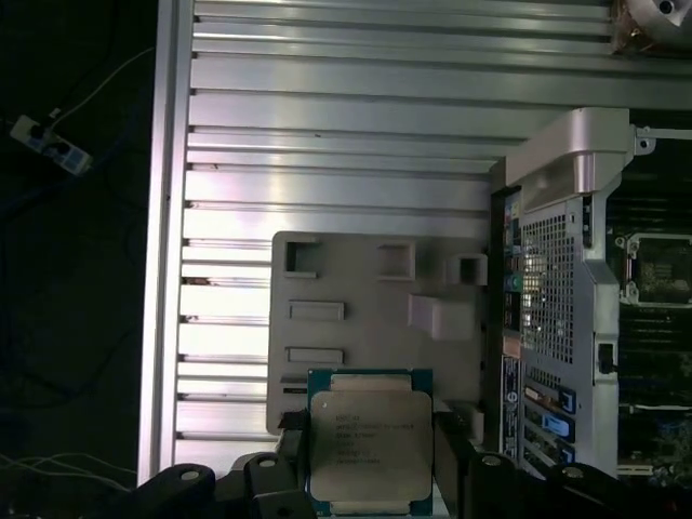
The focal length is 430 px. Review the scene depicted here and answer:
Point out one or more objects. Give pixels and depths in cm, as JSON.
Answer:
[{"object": "cpu", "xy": [370, 440], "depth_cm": 14.3}, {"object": "slatted bench", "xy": [323, 131], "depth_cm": 45.2}]

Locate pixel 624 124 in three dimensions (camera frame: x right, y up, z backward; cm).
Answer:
(18.7, 9.4, -28.3)

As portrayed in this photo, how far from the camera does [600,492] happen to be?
9.4 cm

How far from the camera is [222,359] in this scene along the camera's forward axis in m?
0.44

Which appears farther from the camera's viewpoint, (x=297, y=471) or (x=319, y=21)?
(x=319, y=21)

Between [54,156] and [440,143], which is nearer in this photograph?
[440,143]

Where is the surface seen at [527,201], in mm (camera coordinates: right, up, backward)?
(164, 57, -386)

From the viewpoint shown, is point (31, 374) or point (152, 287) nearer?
point (152, 287)

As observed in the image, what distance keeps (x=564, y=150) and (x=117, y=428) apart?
53.49 inches

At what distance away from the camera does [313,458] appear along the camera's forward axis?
0.470 feet

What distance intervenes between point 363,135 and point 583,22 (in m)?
0.27

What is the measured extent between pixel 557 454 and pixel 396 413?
245 mm

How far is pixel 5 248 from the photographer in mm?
1216

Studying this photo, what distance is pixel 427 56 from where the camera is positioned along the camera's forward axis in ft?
1.49

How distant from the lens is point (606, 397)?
278 mm

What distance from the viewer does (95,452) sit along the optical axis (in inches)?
48.39

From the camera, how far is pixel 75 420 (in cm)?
122.7

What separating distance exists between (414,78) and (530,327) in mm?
280
